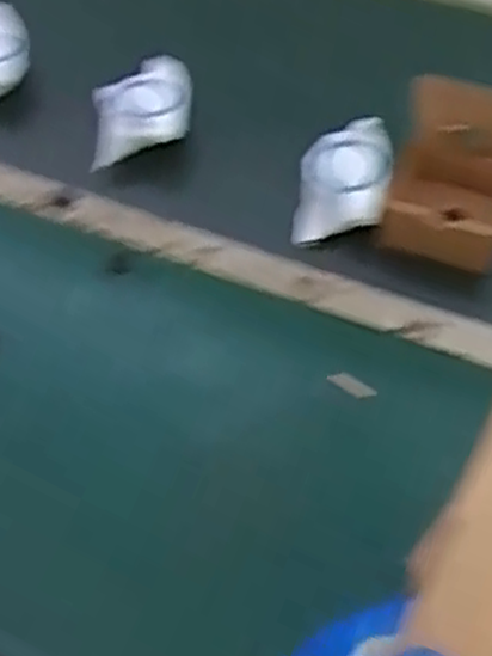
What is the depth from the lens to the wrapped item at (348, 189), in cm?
81.5
